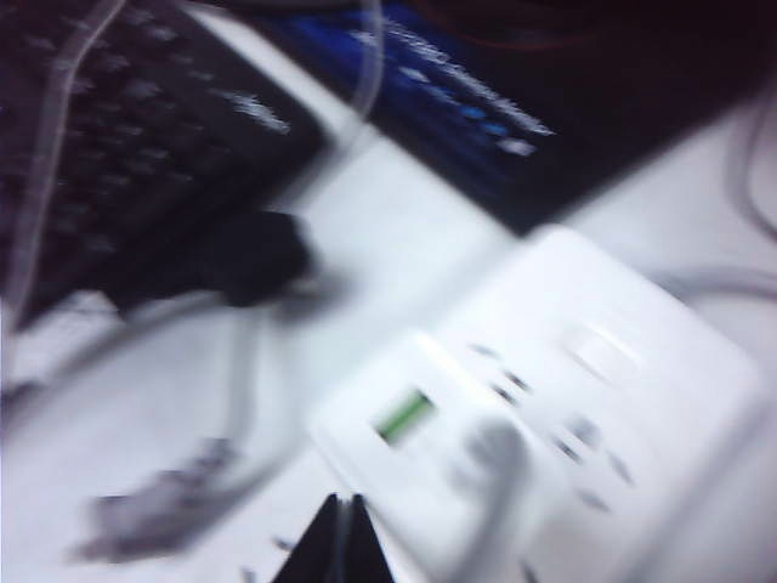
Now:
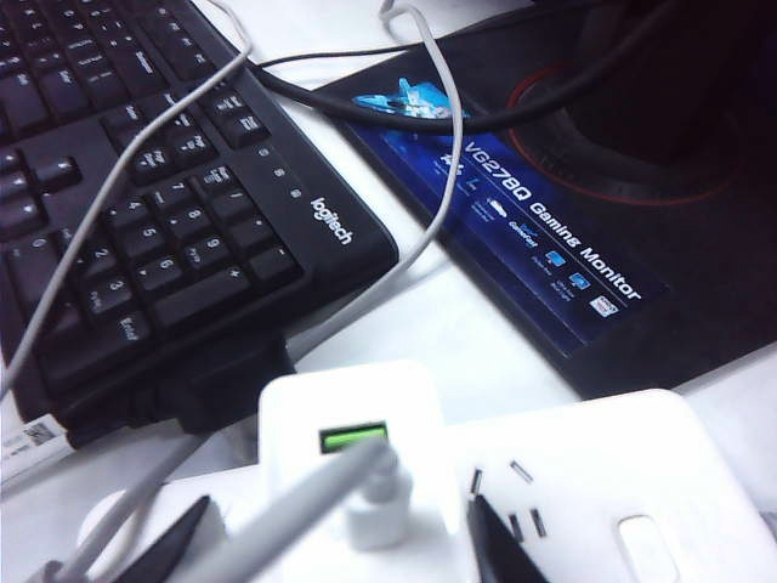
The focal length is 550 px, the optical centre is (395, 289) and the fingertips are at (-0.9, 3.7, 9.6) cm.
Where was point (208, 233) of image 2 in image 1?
[152, 146]
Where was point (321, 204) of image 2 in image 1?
[255, 101]
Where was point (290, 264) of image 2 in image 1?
[238, 161]
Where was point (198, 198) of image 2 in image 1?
[136, 116]
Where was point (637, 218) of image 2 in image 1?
[542, 61]
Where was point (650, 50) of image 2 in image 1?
out of view
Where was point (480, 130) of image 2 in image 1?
[391, 2]
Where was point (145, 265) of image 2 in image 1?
[99, 185]
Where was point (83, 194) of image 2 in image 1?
[24, 133]
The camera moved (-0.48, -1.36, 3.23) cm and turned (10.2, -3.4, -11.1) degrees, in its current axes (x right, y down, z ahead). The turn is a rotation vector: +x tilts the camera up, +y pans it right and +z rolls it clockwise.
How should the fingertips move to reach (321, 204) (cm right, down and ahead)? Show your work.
Match in image 1: (255, 101)
Lens distortion: small
With the camera's turn undone = (255, 101) rotated by (-10.2, 3.4, 11.1) degrees = (322, 187)
Disparity in y = 187 - 204 = -17 px
Pixels from centre = 187 - 289 = -102 px
Depth = (focal length * move down - pixels from centre * move ahead) / disparity = (550 * (-1.36) - (-102) * 3.23) / (-17) = (-748 - (-329.46)) / (-17) = -418.54 / (-17) = 24.6 cm
Right of the camera = (x - centre x) * depth / focal length = (321 - 395) * 24.6 / 550 = -3.3 cm
Down from the camera = (y - centre y) * depth / focal length = (204 - 289) * 24.6 / 550 = -3.8 cm
Offset = (right, down, depth) - fingertips = (-3.3, -3.8, 24.6) - (-0.9, 3.7, 9.6) = (-2.4, -7.5, 15.0) cm
Between the fingers? no
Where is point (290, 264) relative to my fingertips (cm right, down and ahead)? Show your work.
Match in image 1: (238, 161)
Lens distortion: small
With the camera's turn undone = (238, 161) rotated by (-10.2, 3.4, 11.1) degrees = (294, 238)
Disparity in y = 238 - 264 = -26 px
Pixels from centre = 238 - 289 = -51 px
Depth = (focal length * move down - pixels from centre * move ahead) / disparity = (550 * (-1.36) - (-51) * 3.23) / (-26) = (-748 - (-164.73)) / (-26) = -583.27 / (-26) = 22.4 cm
Right of the camera = (x - centre x) * depth / focal length = (290 - 395) * 22.4 / 550 = -4.3 cm
Down from the camera = (y - centre y) * depth / focal length = (264 - 289) * 22.4 / 550 = -1.0 cm
Offset = (right, down, depth) - fingertips = (-4.3, -1.0, 22.4) - (-0.9, 3.7, 9.6) = (-3.4, -4.7, 12.8) cm
Between the fingers? no
